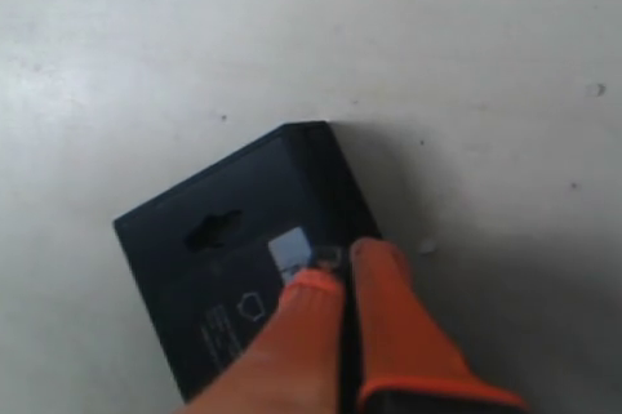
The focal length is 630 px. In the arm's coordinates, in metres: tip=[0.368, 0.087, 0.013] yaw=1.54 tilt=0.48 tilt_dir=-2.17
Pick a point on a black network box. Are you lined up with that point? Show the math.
Black network box: pixel (214, 248)
Going straight down, the gripper lands at: (403, 245)
Offset right in the picture: about -0.034 m
Offset up in the picture: about 0.003 m
Picture right, in the arm's axes = (cos(yaw), sin(yaw)) = (cos(1.54), sin(1.54)) = (0.031, 1.000)
Picture up, in the arm's axes = (-sin(yaw), cos(yaw)) = (-1.000, 0.031)
Move = offset right * picture right + offset up * picture up = -0.034 * (0.031, 1.000) + 0.003 * (-1.000, 0.031) = (-0.004, -0.034) m
New position = tip + move = (0.368, 0.087) + (-0.004, -0.034) = (0.364, 0.053) m
Distance to move = sqrt((-0.004)^2 + (-0.034)^2) = 0.034 m
Lined up (within 0.02 m)? 0.034 >= 0.02, so no
